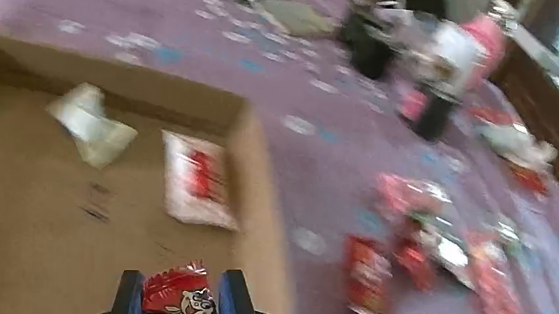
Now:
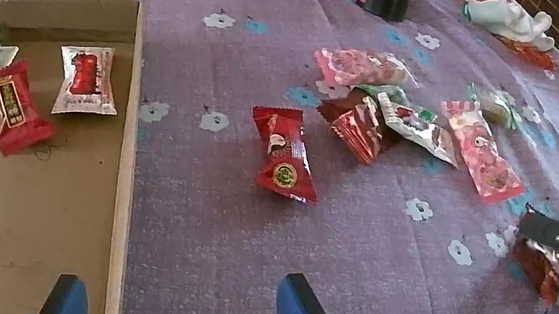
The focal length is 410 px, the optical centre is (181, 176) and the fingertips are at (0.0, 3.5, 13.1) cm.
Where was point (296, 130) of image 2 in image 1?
[377, 260]
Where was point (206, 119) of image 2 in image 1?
[300, 236]
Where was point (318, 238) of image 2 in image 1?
out of view
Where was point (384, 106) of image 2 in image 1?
[429, 235]
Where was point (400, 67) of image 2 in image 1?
[441, 198]
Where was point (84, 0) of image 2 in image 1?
[188, 83]
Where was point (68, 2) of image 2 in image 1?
[173, 82]
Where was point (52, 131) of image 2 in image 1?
[166, 234]
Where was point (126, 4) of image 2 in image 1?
[231, 100]
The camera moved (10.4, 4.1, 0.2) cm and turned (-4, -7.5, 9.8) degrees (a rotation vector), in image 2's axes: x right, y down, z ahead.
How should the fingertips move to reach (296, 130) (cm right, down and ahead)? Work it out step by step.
Same point in image 1: (377, 260)
Lens distortion: too large to triangulate
Estimated depth ≈ 23.1 cm
Right of the camera ≈ 6.7 cm
Down from the camera ≈ -2.7 cm
From the fingertips = (right, down, depth) − fingertips = (6.7, -2.7, 23.1) − (0.0, 3.5, 13.1) = (6.7, -6.2, 10.0) cm
Is that point where the fingertips would close? no
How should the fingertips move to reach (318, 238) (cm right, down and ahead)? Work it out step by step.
Same point in image 1: out of view, so can't triangulate
Estimated depth ≈ 20.5 cm
Right of the camera ≈ 7.2 cm
Down from the camera ≈ 3.3 cm
From the fingertips = (right, down, depth) − fingertips = (7.2, 3.3, 20.5) − (0.0, 3.5, 13.1) = (7.2, -0.2, 7.4) cm
Is that point where the fingertips would close? no
